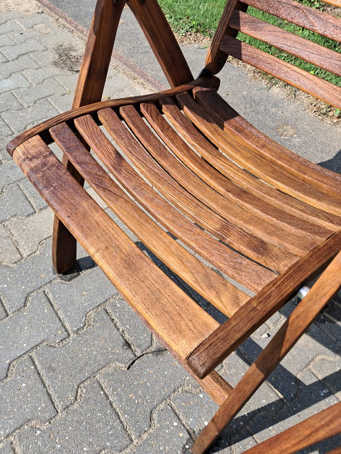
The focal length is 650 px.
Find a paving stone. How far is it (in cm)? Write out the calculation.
Position in the image: (82, 357)
Opposite edges: (48, 381), (117, 331)
Size in the image = √((117 − 48)² + (381 − 331)²) = 85 px
True size ≈ 17.0 cm
Depth = focal length × true size / size in the image = 650 × 17.0 / 85 = 130.0 cm
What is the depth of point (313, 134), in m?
1.847
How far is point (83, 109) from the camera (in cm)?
123.1
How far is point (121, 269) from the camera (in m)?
1.008
